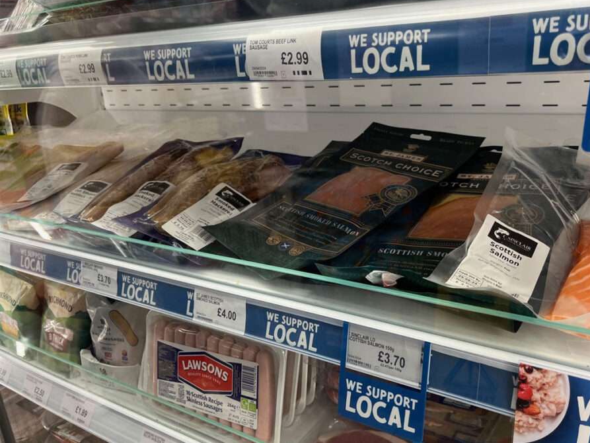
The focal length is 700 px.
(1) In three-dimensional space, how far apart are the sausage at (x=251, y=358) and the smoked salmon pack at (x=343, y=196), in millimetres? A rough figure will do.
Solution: 213
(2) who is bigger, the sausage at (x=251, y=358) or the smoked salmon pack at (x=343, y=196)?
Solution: smoked salmon pack
